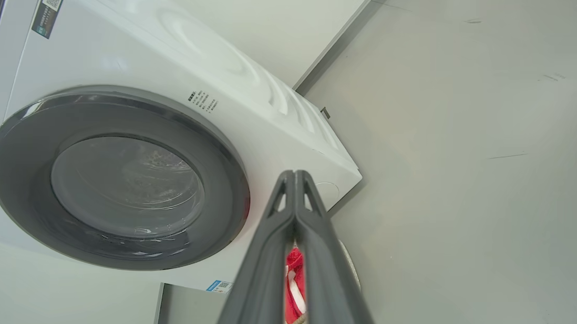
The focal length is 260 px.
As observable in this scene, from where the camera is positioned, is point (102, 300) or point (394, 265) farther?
point (102, 300)

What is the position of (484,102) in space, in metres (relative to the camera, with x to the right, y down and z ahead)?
(0.418, -0.127, 0.553)

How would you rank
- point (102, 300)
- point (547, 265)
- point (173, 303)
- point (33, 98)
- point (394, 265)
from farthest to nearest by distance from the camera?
point (173, 303)
point (102, 300)
point (394, 265)
point (33, 98)
point (547, 265)

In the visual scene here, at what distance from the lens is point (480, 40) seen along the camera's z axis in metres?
0.634

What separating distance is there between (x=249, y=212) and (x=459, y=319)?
45.0 centimetres

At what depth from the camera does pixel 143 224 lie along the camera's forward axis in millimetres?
639

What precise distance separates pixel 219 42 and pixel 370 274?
630 millimetres

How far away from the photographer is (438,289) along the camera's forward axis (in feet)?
1.439

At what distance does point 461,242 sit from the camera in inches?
17.75

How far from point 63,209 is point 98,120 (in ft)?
0.852

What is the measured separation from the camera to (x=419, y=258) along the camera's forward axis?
496 mm

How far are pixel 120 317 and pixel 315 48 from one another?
4.582 ft

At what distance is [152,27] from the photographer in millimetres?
419

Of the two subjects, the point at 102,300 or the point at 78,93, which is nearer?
the point at 78,93

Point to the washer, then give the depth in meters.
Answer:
[132, 71], 0.415 meters

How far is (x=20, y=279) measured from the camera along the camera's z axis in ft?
2.974

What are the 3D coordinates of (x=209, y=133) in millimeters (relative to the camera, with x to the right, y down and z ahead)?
(-139, -52, 455)

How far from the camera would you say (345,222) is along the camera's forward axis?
696mm
